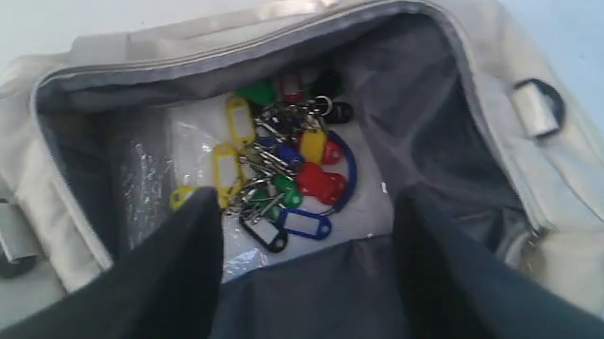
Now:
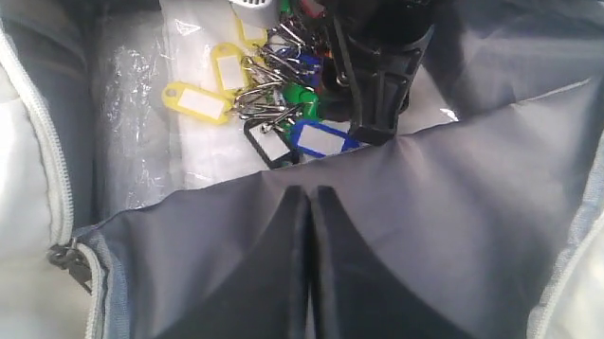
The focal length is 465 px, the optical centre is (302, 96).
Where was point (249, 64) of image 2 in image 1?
[242, 160]
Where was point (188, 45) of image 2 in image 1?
[189, 146]
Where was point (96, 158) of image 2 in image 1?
[117, 245]
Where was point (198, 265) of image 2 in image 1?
out of view
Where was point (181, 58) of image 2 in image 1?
[184, 154]
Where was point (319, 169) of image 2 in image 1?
[295, 270]
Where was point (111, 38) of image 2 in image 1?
[124, 133]
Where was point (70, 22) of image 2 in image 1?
[94, 127]
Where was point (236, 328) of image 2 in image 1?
on the gripper
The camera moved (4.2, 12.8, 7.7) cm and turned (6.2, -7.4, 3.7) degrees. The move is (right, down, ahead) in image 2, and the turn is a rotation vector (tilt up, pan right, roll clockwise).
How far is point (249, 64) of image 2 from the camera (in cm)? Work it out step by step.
Match in image 1: (242, 160)
Lens distortion: small
With the camera's turn undone = (242, 160) rotated by (-6.2, 7.4, -3.7) degrees = (308, 213)
Parallax in y = 213 - 64 = 149 px
Pixels from centre = 213 - 96 = 117 px
Depth = (focal length * move down - pixels from centre * move ahead) / parallax = (465 * 12.8 - 117 * 7.7) / 149 = (5952 - 900.9) / 149 = 5051.1 / 149 = 33.9 cm
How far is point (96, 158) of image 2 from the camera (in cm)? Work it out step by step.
Match in image 1: (117, 245)
Lens distortion: small
With the camera's turn undone = (117, 245) rotated by (-6.2, 7.4, -3.7) degrees = (189, 305)
Parallax in y = 305 - 158 = 147 px
Pixels from centre = 305 - 96 = 209 px
Depth = (focal length * move down - pixels from centre * move ahead) / parallax = (465 * 12.8 - 209 * 7.7) / 147 = (5952 - 1609.3) / 147 = 4342.7 / 147 = 29.5 cm
